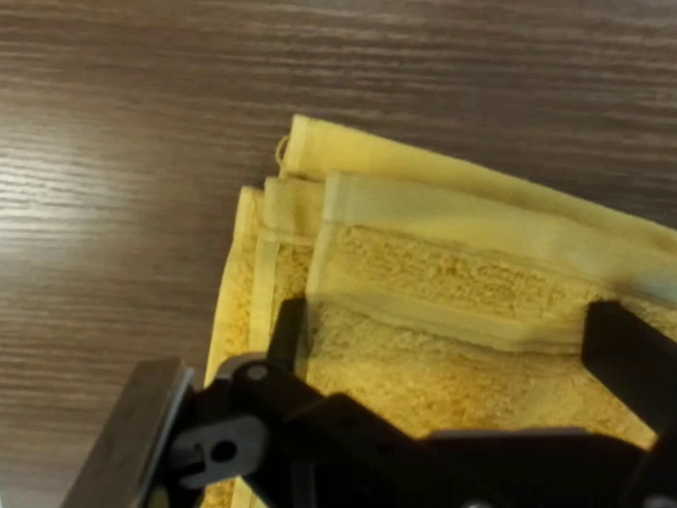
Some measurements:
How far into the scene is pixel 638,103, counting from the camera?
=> Depth: 0.133 m.
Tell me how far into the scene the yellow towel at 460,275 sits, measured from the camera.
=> Depth: 0.145 m.
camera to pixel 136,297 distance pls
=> Looks like 0.181 m.
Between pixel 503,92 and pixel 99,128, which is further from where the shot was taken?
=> Pixel 99,128 lies farther out.
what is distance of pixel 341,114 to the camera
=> Depth: 0.149 m.
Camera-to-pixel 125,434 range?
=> 0.094 m or so.
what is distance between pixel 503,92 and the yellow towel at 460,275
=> Just about 0.052 m.
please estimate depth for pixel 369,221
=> Estimated at 0.143 m.
